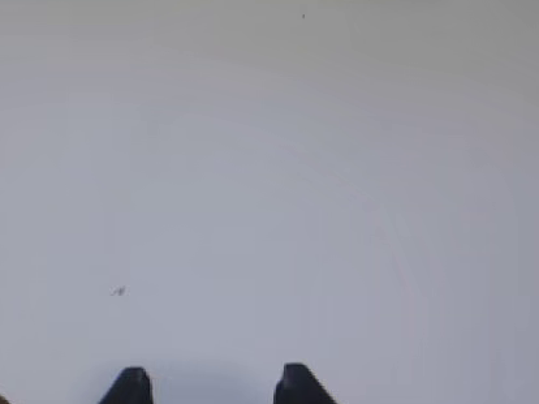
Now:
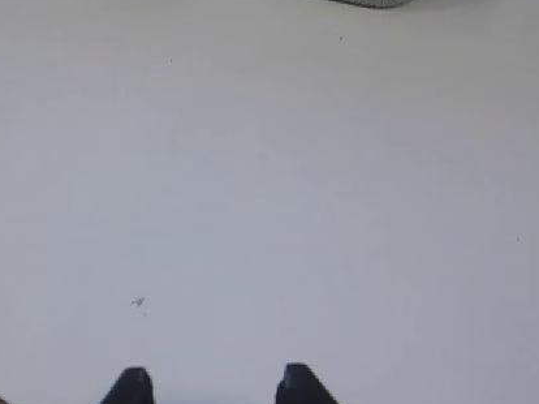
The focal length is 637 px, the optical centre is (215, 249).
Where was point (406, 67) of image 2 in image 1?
[369, 41]
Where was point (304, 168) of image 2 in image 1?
[272, 149]
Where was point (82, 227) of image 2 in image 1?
[58, 218]
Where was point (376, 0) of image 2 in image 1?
out of view
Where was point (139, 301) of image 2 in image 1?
[120, 291]
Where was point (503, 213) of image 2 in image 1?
[465, 183]
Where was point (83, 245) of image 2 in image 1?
[60, 236]
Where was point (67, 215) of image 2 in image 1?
[42, 208]
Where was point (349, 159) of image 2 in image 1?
[316, 137]
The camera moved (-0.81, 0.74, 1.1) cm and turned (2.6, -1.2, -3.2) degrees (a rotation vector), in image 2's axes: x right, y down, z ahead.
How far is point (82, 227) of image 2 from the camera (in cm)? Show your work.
Match in image 1: (58, 218)
Lens distortion: small
Corrected for the turn = (58, 218) rotated by (-2.6, 1.2, 3.2) degrees = (73, 239)
Shift in y = 239 - 227 = 12 px
Pixels from centre = 239 - 249 = -10 px
Depth = (focal length * move down - pixels from centre * move ahead) / shift = (637 * 0.74 - (-10) * 1.1) / 12 = (471.38 - (-11)) / 12 = 482.38 / 12 = 40.2 cm
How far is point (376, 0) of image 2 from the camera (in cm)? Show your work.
Match in image 1: out of view, so can't triangulate
Depth by eye: about 48.8 cm
